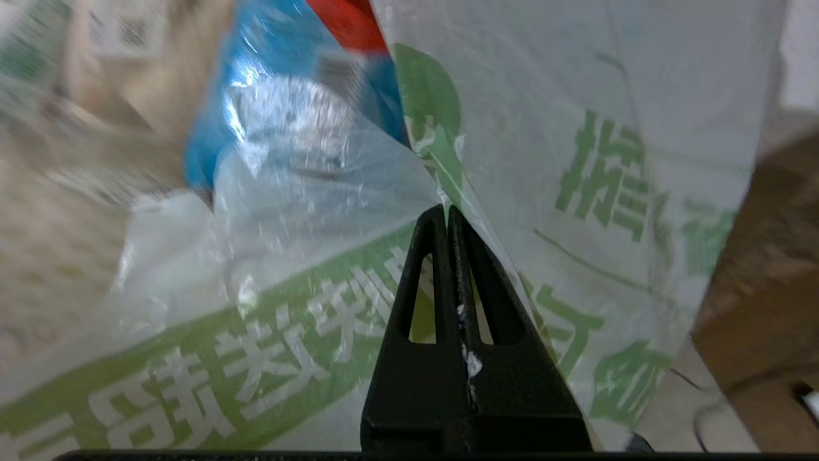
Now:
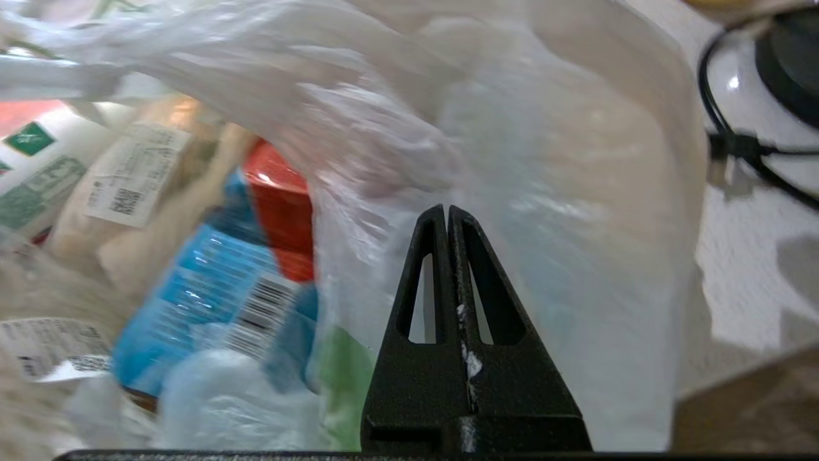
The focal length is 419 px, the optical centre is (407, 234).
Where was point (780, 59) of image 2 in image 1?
out of view
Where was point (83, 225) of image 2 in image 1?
[97, 69]
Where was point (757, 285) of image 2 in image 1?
out of view
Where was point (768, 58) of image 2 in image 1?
out of view
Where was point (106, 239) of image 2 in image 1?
[126, 79]
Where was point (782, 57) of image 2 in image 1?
out of view
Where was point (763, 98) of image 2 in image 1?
out of view
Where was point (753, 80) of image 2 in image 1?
out of view
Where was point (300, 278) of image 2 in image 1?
[362, 51]
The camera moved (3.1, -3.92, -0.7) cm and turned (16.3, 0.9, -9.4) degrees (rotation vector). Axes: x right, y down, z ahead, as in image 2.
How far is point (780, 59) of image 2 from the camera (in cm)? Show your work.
In image 1: out of view, so can't triangulate
Depth by eye ≈ 29.2 cm
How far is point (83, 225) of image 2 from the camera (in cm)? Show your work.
In image 1: (97, 69)
Lens distortion: small
Without the rotation = (97, 69) rotated by (-16.3, -0.9, 9.4) degrees = (132, 150)
Shift in y = 150 - 225 = -75 px
Pixels from centre = 150 - 234 = -84 px
Depth = (focal length × move down - pixels from centre × move ahead) / shift = (419 × (-3.92) - (-84) × (-0.7)) / (-75) = (-1642.48 - 58.8) / (-75) = -1701.28 / (-75) = 22.7 cm
